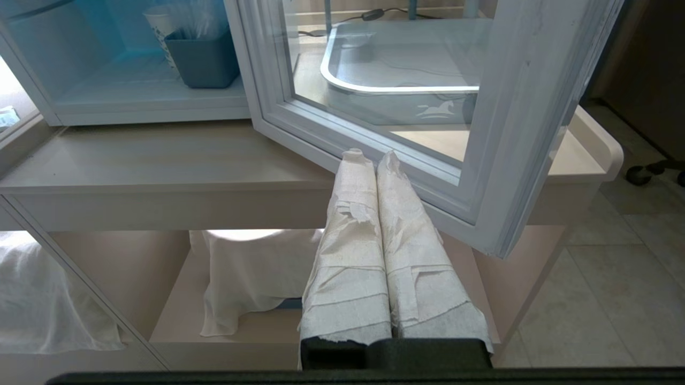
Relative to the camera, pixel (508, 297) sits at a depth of 29.3 inches.
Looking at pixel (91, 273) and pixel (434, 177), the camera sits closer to pixel (434, 177).
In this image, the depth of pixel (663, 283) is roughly 54.1 inches.
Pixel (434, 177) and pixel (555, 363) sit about 48.4 inches from each other.
